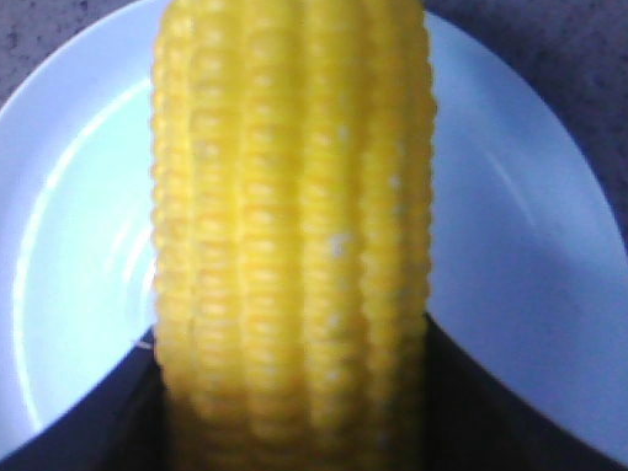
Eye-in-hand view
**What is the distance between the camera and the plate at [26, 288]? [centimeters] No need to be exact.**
18 centimeters

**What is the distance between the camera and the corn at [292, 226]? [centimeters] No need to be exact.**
8 centimeters

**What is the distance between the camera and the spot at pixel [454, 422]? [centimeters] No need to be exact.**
8 centimeters

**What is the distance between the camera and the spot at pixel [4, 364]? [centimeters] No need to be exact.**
18 centimeters

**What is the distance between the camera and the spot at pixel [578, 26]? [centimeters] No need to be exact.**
16 centimeters

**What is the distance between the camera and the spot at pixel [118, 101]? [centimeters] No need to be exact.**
17 centimeters

